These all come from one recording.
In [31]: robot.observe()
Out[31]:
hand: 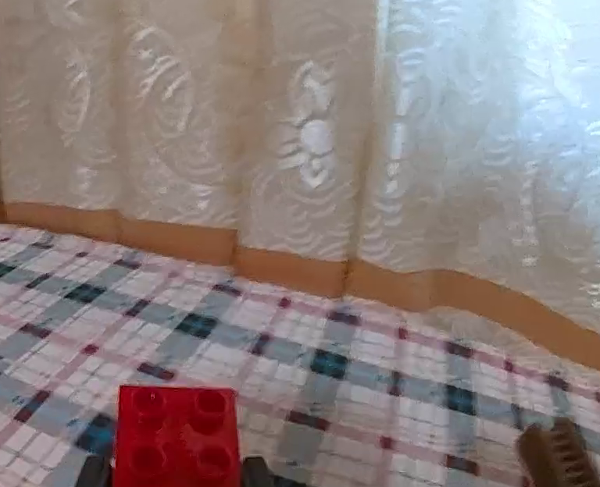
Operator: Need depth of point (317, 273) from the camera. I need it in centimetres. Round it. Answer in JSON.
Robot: {"estimate_cm": 34}
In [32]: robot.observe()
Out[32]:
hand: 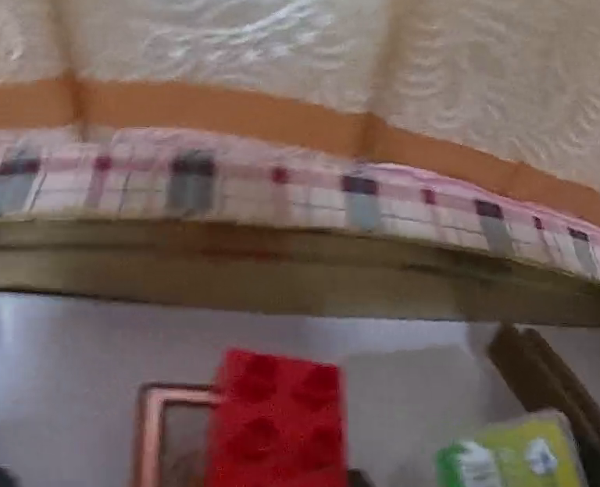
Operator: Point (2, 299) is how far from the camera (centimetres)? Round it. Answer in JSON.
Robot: {"estimate_cm": 13}
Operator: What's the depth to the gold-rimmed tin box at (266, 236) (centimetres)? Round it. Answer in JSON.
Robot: {"estimate_cm": 14}
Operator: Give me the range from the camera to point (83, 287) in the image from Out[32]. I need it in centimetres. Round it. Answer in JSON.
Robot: {"estimate_cm": 14}
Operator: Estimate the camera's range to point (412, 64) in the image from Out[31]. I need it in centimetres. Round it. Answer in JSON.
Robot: {"estimate_cm": 27}
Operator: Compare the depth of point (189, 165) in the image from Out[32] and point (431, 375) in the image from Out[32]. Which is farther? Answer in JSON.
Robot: {"estimate": "point (189, 165) in the image from Out[32]"}
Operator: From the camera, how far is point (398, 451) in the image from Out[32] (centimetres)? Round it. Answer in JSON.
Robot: {"estimate_cm": 15}
